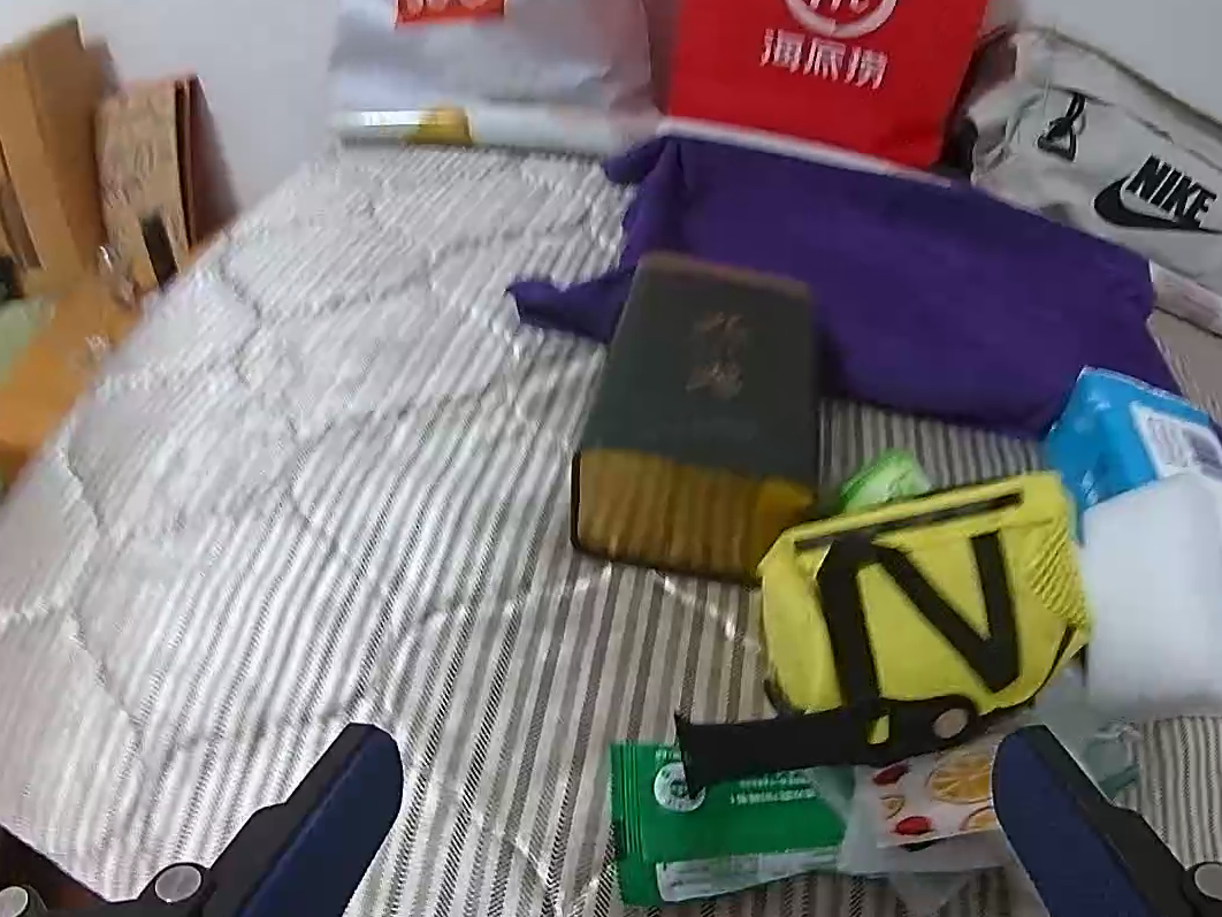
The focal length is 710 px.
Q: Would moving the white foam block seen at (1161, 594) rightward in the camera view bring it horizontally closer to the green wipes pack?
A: no
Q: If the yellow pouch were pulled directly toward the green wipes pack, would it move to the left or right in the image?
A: left
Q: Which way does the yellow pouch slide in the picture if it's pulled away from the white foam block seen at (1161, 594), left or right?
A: left
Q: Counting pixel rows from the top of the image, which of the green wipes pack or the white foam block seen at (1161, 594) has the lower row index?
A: the white foam block
